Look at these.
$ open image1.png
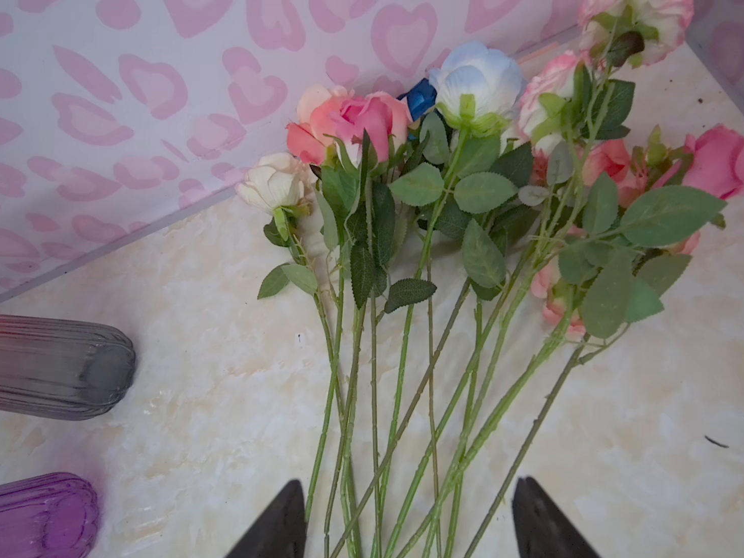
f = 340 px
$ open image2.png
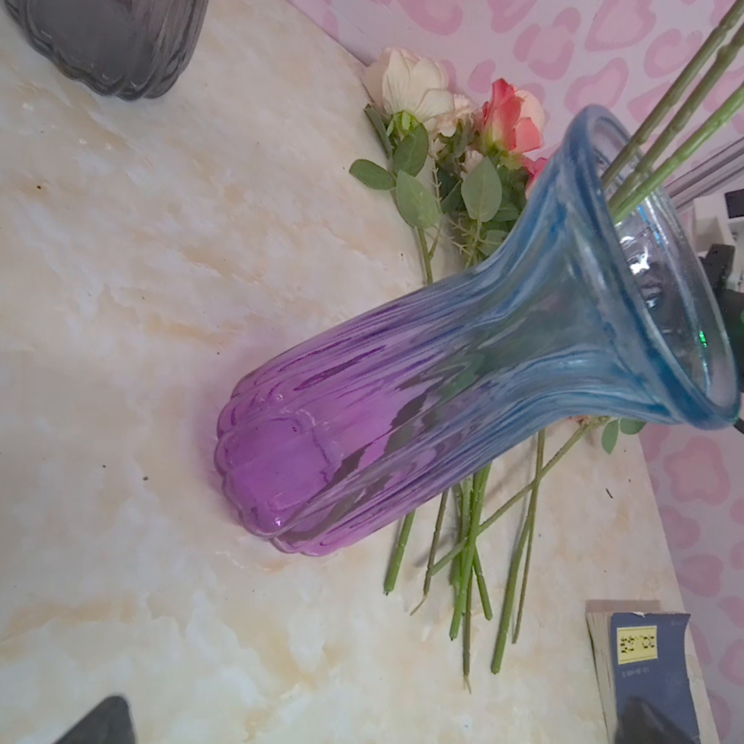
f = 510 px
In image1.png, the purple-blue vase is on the left.
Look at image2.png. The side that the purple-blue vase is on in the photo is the right.
